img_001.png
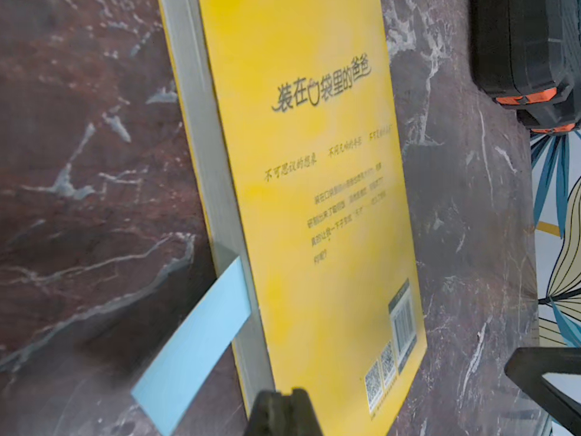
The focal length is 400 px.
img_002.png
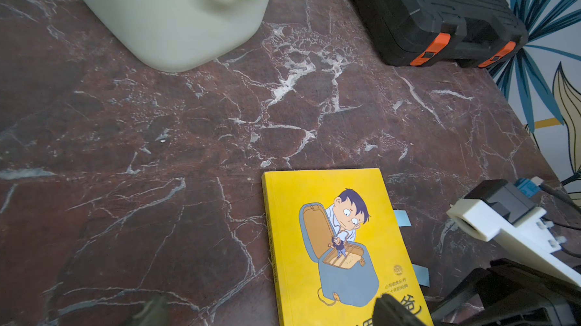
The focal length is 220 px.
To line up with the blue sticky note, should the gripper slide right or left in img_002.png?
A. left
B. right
B
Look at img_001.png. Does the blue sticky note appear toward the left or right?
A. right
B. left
B
